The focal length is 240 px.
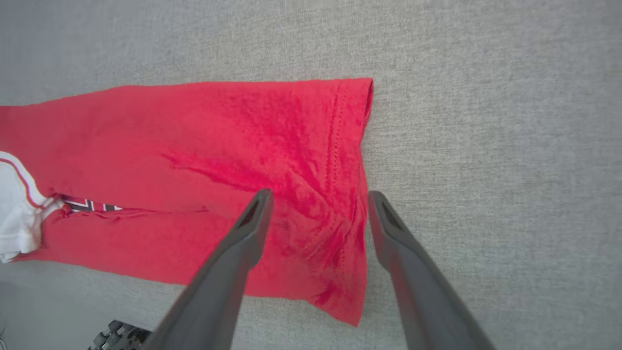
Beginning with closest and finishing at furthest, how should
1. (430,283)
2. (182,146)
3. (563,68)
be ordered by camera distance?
(430,283) → (563,68) → (182,146)

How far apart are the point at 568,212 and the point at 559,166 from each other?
0.076 feet

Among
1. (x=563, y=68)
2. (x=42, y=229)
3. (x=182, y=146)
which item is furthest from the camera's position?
(x=42, y=229)

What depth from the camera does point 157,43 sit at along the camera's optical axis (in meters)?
0.193

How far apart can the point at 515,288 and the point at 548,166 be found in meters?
0.064

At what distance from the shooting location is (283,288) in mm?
148

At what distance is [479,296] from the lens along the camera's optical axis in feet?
0.409

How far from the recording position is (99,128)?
0.634 feet

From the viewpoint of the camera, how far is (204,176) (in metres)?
0.157

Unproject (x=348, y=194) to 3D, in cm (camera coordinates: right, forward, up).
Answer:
(2.1, 13.1, -1.2)

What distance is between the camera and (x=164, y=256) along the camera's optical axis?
0.568ft

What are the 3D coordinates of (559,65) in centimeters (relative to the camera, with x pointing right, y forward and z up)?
(12.9, 11.7, 5.6)

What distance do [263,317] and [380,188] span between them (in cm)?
11.8

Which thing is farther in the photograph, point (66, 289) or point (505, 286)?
point (66, 289)

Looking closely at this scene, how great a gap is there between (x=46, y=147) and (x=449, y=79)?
33.6 cm

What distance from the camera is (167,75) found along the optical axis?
0.186m

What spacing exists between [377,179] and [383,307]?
0.247 ft

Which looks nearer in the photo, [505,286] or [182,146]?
[505,286]

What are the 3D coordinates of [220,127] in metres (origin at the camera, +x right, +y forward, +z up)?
(-0.058, 0.155, 0.030)

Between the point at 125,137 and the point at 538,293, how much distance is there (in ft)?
0.941

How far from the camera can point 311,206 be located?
5.35 inches

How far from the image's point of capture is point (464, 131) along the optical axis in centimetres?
12.8
